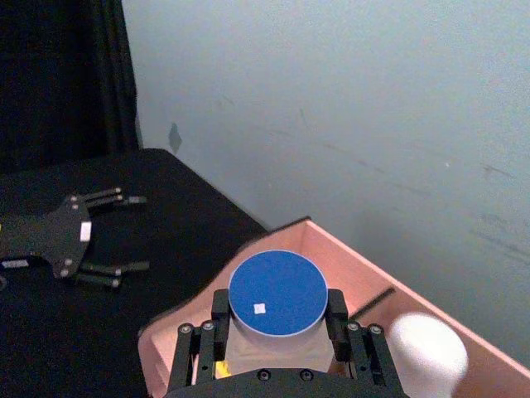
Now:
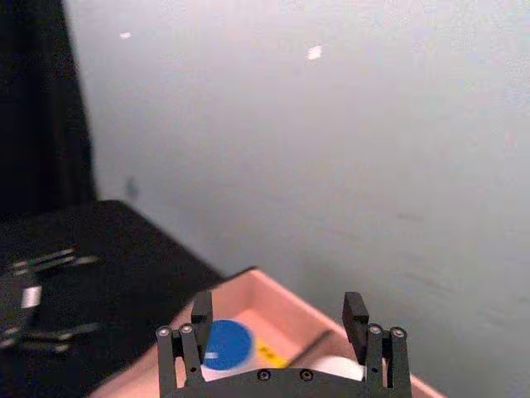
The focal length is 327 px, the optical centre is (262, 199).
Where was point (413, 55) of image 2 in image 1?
out of view
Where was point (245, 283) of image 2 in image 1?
[300, 233]
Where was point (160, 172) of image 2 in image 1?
[206, 119]
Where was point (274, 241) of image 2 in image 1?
[327, 193]
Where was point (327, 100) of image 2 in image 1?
[408, 33]
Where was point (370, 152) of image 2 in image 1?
[455, 94]
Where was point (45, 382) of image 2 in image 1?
[104, 312]
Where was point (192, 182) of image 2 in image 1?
[240, 129]
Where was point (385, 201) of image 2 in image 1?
[465, 152]
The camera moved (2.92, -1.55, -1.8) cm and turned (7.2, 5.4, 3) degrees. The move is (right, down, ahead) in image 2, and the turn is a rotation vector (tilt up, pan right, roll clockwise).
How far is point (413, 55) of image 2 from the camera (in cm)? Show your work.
Same point in image 1: out of view, so can't triangulate
Depth by eye ≈ 27.5 cm
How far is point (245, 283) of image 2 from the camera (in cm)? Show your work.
Same point in image 1: (300, 233)
Lens distortion: small
With the camera's turn undone = (300, 233) rotated by (-7.2, -5.4, -3) degrees = (272, 274)
Parallax in x = 272 − 245 = 27 px
Pixels from centre = 272 − 262 = 10 px
Depth = (focal length × move right − pixels from centre × move ahead) / parallax = (327 × 2.92 − 10 × (-1.8)) / 27 = (954.84 − (-18)) / 27 = 972.84 / 27 = 36.0 cm
